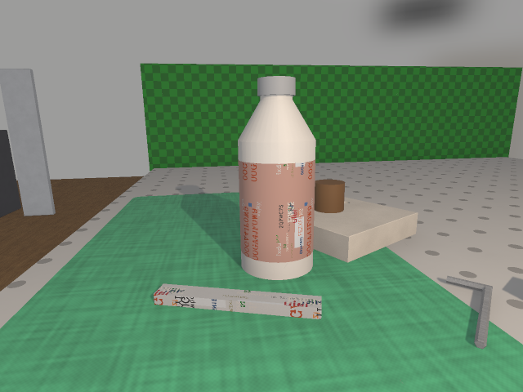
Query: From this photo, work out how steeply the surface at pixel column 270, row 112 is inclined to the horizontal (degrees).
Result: 59
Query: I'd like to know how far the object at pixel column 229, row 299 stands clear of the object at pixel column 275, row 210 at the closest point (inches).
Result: 1.3
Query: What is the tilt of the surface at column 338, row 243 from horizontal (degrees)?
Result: 90
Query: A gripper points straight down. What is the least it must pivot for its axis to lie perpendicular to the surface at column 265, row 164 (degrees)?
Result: 89
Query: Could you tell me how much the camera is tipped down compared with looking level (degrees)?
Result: 13
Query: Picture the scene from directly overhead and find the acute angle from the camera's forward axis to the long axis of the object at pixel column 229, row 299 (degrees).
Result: 80
